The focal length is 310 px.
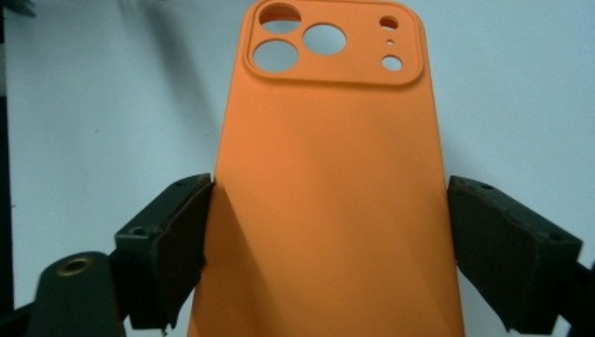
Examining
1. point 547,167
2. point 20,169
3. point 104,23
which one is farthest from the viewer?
point 104,23

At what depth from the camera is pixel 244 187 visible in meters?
0.09

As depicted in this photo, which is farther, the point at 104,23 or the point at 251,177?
the point at 104,23

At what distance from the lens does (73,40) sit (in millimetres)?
279

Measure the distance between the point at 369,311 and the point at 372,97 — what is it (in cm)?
6.1

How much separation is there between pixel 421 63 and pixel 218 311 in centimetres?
9.4

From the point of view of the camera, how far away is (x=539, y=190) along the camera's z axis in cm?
17.7

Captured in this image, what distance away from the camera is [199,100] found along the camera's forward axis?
23.1 centimetres

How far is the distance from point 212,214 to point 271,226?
17mm

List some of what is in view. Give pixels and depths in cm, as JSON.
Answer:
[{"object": "orange phone case", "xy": [330, 183], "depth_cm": 8.6}]

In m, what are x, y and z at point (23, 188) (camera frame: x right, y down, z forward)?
(-0.192, 0.014, 0.211)

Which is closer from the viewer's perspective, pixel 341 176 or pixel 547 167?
pixel 341 176

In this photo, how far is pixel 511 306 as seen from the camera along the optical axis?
0.201 ft

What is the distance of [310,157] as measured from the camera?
89mm

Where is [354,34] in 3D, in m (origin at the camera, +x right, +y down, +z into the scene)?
(0.020, -0.046, 0.105)

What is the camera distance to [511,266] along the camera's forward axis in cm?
6.2

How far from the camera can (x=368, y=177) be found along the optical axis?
0.09 meters

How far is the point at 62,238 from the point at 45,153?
73 millimetres
